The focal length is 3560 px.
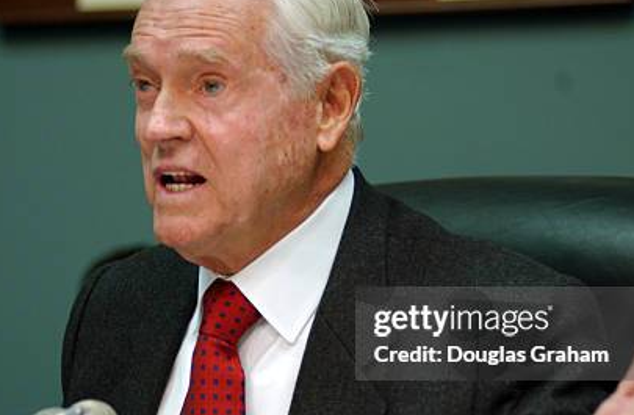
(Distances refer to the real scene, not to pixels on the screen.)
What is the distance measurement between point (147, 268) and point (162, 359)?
419 mm

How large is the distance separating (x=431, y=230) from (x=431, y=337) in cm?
25

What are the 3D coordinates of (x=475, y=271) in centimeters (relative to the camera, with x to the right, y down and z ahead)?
(21, 9, 481)

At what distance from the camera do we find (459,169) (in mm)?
7294

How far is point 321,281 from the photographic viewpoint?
498cm

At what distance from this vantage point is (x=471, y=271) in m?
4.82

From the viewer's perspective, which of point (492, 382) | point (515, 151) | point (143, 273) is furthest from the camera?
point (515, 151)

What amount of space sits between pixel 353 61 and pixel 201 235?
0.42 m

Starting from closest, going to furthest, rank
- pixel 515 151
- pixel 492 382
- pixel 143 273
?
1. pixel 492 382
2. pixel 143 273
3. pixel 515 151

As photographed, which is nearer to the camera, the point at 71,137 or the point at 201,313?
the point at 201,313

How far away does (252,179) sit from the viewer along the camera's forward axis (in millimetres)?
4957

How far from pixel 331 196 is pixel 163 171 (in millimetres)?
337

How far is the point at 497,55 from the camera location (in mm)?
7222

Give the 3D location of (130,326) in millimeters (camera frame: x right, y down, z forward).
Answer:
(-276, 176, 5258)

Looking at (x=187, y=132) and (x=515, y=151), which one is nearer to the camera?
(x=187, y=132)

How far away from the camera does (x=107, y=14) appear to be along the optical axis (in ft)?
24.7

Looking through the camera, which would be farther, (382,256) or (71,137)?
(71,137)

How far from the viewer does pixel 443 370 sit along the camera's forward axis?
4662 millimetres

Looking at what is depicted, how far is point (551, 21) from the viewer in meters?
7.13

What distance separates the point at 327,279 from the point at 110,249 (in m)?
2.85

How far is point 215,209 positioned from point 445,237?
32cm

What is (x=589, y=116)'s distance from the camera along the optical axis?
7.12 m

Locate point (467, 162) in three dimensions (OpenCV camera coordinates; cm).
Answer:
(31, -9, 728)
